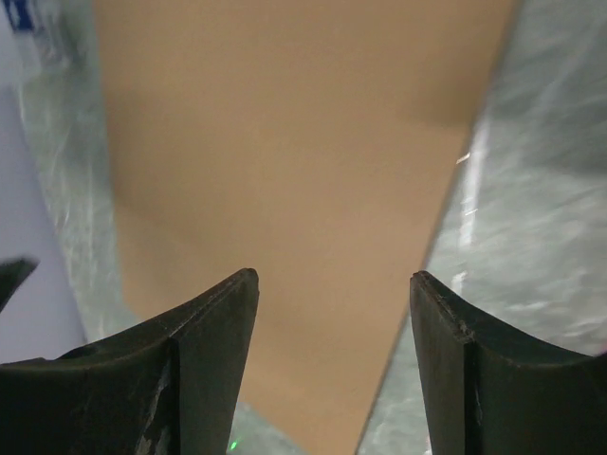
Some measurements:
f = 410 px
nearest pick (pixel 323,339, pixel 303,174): Pixel 303,174
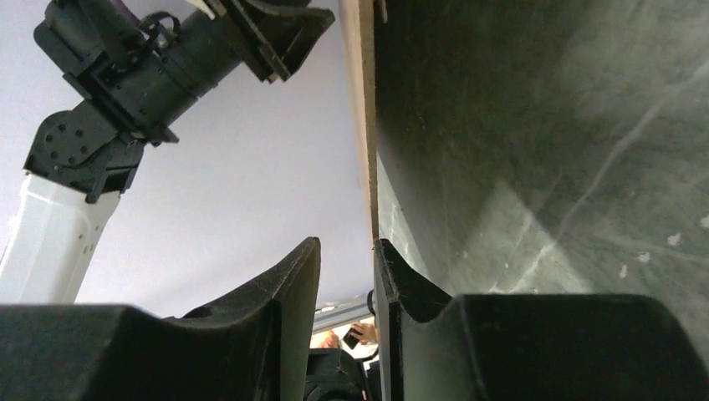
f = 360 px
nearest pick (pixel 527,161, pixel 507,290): Pixel 527,161
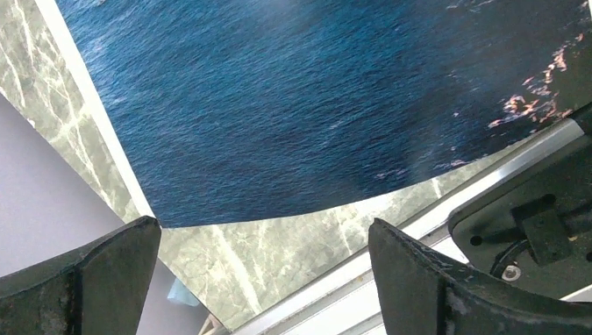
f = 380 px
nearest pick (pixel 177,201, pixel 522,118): Pixel 522,118
